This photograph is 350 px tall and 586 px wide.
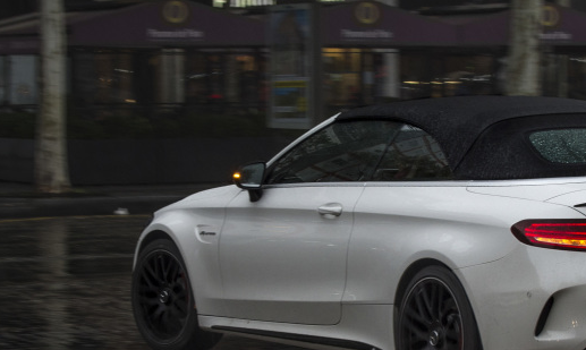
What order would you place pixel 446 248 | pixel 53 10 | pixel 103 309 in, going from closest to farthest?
pixel 446 248, pixel 103 309, pixel 53 10

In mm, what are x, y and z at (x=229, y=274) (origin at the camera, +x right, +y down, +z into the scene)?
(-329, 518, 8475)

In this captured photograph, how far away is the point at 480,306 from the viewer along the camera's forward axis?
22.1 feet

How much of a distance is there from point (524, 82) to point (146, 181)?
21.4ft

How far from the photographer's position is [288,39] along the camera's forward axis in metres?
24.2

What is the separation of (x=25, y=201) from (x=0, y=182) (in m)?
5.46

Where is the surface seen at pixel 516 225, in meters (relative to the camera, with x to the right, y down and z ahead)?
(0.92, 0.21, 6.68)

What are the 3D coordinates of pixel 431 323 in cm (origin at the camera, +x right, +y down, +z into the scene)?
(60, 65, 710)

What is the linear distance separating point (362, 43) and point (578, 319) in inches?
861

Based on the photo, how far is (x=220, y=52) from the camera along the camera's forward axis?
2841 centimetres

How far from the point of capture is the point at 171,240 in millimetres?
9007

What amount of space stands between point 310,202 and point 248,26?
65.7 ft

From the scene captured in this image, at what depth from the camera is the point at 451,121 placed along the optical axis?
7.58 metres

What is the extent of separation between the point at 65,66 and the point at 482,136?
61.5ft

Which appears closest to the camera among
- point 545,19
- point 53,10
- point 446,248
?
point 446,248

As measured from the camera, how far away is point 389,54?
30.6 m

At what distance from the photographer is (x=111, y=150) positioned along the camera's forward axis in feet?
88.9

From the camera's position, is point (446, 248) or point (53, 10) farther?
point (53, 10)

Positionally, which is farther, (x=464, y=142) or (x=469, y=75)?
(x=469, y=75)

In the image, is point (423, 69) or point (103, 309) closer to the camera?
point (103, 309)

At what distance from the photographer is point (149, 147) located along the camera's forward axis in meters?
27.3

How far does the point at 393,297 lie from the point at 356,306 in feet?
1.02

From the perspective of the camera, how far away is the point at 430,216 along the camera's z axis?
7120 mm
